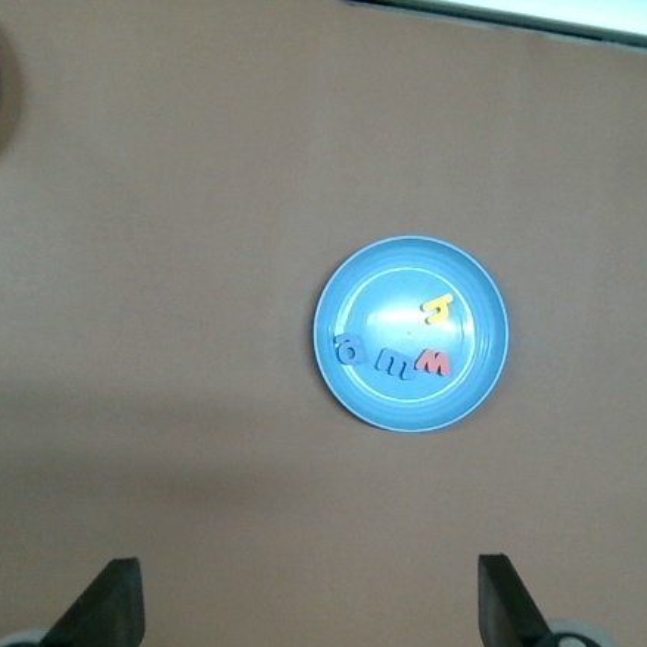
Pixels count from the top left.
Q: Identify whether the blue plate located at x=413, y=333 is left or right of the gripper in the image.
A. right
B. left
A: A
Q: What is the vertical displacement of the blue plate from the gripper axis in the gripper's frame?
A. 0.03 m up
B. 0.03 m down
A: A
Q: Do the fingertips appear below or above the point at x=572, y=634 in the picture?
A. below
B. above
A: B
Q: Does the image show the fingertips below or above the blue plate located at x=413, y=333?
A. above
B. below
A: B
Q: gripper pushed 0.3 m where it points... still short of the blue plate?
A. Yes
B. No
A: A
